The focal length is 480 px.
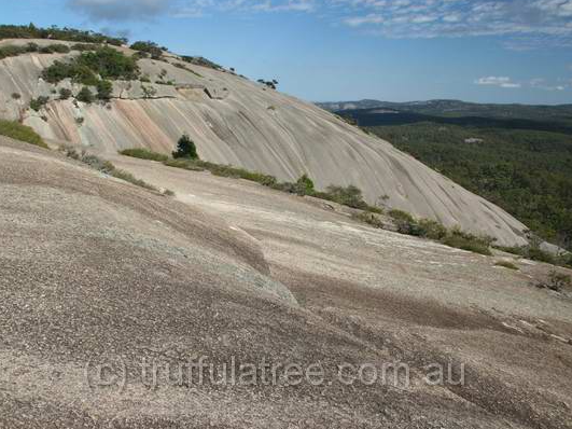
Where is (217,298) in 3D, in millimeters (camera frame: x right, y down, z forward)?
(-947, 1138, 6550)

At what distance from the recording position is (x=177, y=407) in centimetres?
415

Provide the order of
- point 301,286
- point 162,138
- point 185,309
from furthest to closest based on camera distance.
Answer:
point 162,138 → point 301,286 → point 185,309

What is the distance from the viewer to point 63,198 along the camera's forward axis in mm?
8784

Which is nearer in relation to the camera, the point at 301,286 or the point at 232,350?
the point at 232,350

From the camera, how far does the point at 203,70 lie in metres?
52.1

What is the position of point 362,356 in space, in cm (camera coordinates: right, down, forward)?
(94, 173, 595)

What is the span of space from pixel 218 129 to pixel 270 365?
118 ft

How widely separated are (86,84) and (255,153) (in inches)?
553

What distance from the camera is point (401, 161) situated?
48208 millimetres

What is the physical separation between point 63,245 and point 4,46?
1439 inches

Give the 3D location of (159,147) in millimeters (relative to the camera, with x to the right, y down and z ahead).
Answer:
(-9183, -4914, 34328)

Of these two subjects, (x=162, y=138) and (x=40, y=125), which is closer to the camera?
(x=40, y=125)

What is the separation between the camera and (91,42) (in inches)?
1886

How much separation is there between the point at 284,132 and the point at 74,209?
3745cm

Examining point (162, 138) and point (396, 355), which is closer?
point (396, 355)

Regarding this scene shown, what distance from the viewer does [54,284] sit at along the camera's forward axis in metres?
5.63

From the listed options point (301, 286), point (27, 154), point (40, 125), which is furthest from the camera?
point (40, 125)

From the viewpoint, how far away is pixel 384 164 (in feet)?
151

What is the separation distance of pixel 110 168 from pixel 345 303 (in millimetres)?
9629

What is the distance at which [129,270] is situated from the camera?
661 centimetres

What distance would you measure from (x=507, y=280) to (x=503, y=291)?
1.35 metres

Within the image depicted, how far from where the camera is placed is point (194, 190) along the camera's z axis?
1714 centimetres
